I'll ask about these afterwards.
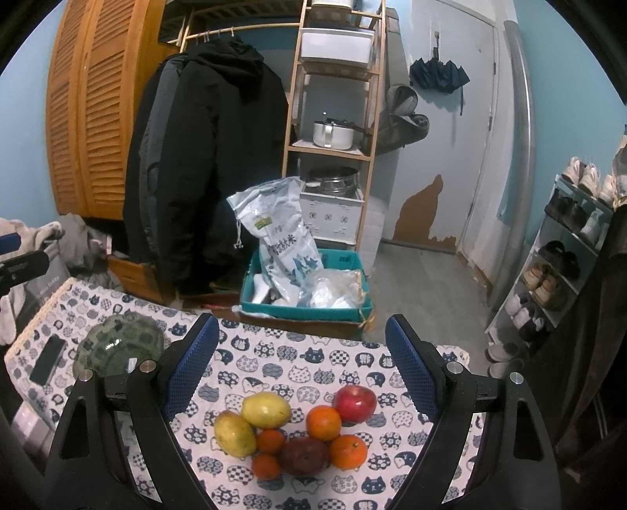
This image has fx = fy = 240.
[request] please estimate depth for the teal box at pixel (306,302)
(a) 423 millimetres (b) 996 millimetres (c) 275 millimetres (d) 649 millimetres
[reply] (d)
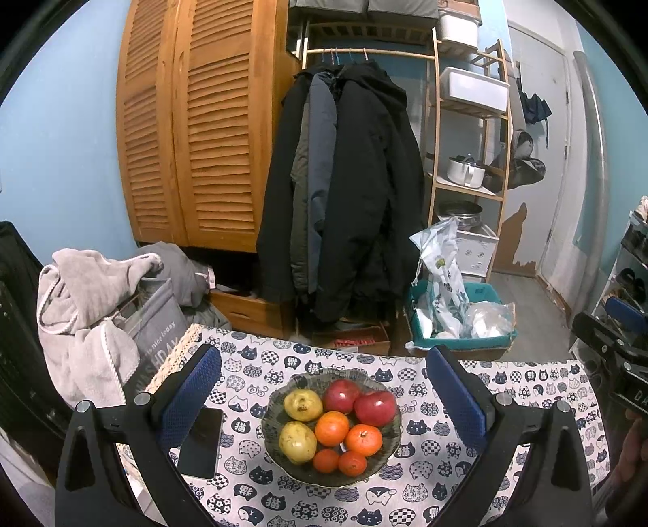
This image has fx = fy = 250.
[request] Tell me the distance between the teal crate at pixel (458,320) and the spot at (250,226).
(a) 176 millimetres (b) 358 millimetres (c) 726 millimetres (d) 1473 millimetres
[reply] (c)
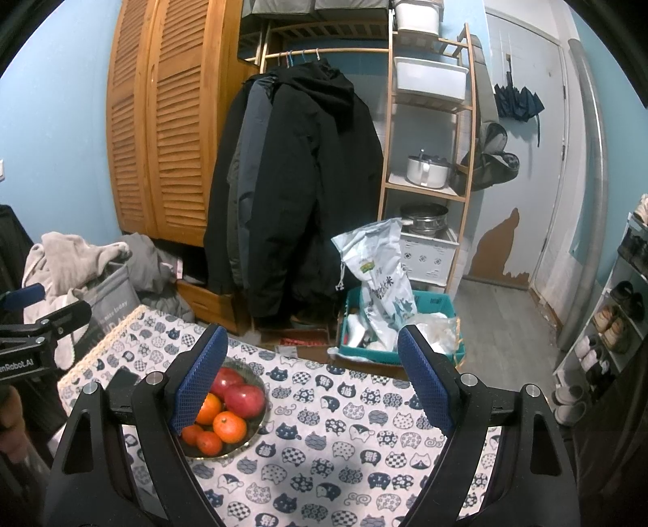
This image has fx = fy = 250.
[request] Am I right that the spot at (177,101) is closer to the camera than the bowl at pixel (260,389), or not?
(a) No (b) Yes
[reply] (a)
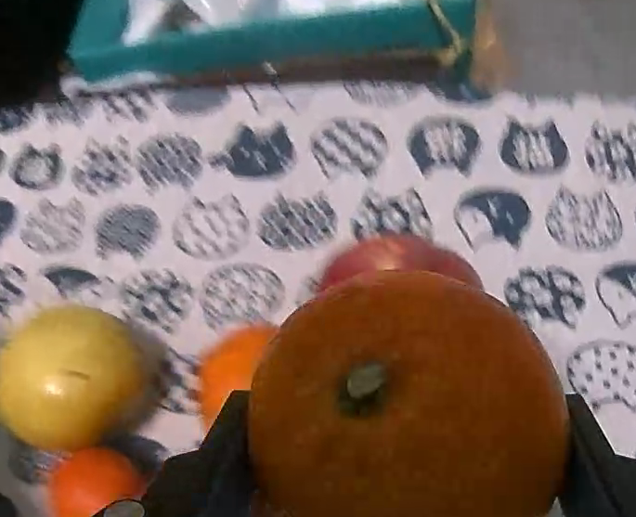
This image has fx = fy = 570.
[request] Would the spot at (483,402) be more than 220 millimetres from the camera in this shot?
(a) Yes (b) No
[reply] (b)
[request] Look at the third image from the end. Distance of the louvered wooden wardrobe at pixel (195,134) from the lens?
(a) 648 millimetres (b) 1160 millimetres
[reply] (a)
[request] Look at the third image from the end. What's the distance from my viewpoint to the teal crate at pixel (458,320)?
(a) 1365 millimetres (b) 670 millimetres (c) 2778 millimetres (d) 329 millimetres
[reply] (b)
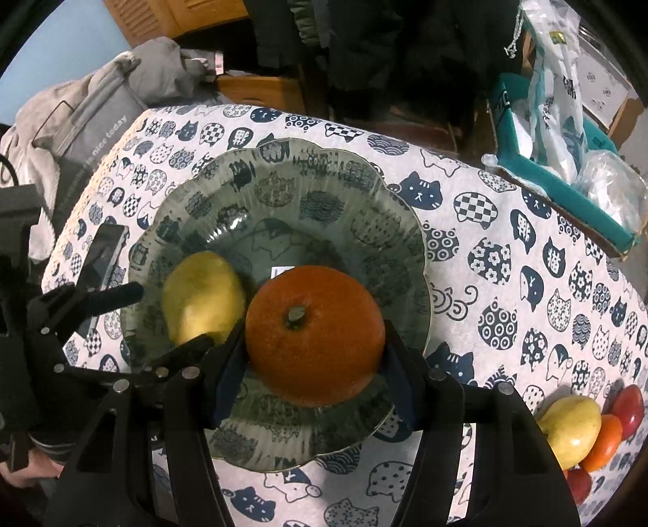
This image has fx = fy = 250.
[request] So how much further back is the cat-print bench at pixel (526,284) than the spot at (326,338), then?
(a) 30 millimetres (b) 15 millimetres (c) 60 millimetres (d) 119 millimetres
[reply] (c)
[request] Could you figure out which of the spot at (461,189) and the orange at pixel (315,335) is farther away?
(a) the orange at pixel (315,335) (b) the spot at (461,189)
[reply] (b)
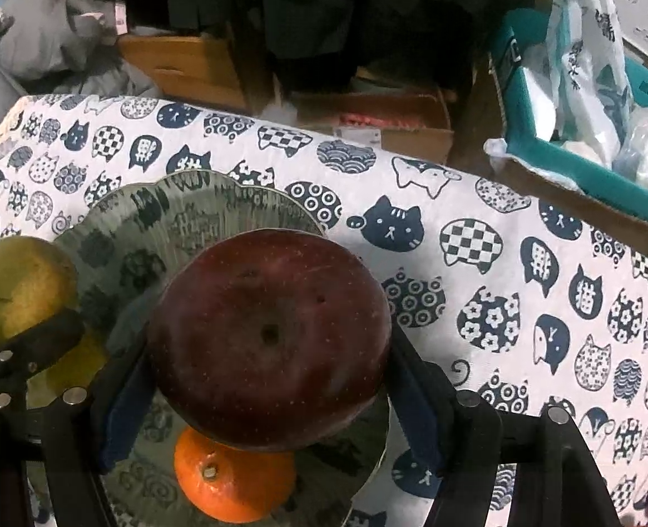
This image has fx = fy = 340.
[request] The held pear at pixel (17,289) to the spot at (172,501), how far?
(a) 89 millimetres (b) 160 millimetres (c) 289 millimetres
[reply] (b)
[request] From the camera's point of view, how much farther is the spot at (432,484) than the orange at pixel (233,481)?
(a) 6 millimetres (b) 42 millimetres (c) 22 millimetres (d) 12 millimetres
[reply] (c)
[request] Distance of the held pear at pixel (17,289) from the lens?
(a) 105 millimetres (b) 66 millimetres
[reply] (a)
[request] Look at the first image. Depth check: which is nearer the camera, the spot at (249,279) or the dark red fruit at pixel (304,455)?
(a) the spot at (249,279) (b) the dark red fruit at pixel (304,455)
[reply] (b)
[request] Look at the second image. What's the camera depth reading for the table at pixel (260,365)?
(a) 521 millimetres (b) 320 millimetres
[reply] (a)
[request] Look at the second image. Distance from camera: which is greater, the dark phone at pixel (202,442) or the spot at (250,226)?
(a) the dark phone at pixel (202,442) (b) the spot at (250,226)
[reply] (b)
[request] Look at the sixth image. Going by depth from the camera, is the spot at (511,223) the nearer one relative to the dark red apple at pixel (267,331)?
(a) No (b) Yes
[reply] (a)
